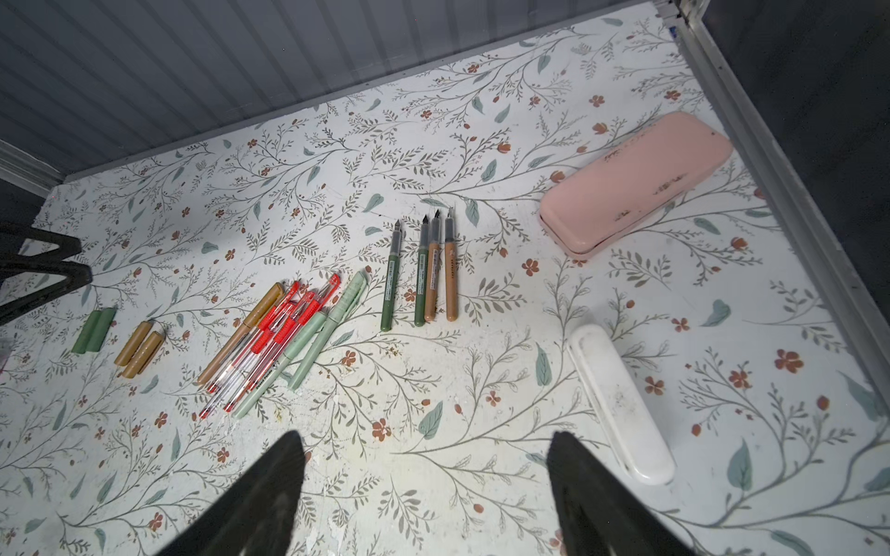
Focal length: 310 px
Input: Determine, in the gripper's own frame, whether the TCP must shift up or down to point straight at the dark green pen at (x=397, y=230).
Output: down
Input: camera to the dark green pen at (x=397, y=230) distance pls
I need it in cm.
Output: 36.6 cm
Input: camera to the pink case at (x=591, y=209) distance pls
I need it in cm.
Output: 28.8 cm
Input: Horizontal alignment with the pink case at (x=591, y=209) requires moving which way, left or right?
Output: right
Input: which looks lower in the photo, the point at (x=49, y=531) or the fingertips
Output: the point at (x=49, y=531)
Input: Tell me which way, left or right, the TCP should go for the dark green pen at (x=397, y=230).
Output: left
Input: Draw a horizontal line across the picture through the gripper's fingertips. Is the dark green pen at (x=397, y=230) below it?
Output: no
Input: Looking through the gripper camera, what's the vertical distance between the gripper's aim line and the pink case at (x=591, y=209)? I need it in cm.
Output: up: 0.8 cm
